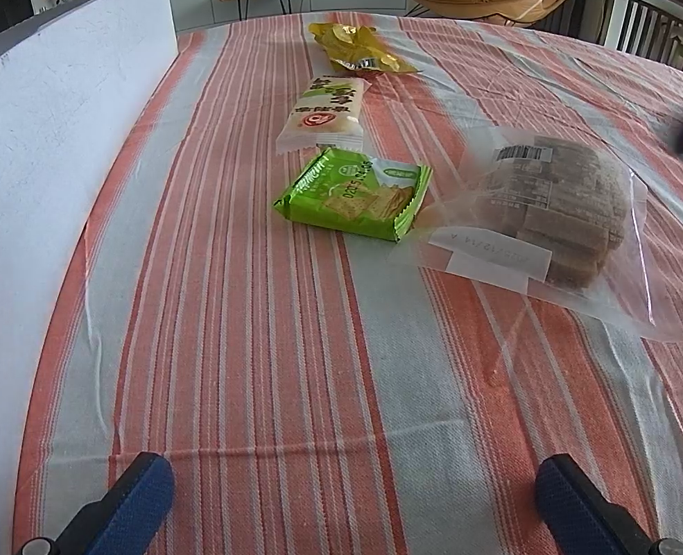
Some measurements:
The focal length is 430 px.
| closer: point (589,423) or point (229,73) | point (589,423) |
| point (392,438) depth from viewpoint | 4 in |
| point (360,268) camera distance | 6 in |
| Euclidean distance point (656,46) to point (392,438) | 88 in |
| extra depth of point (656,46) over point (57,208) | 48 in |
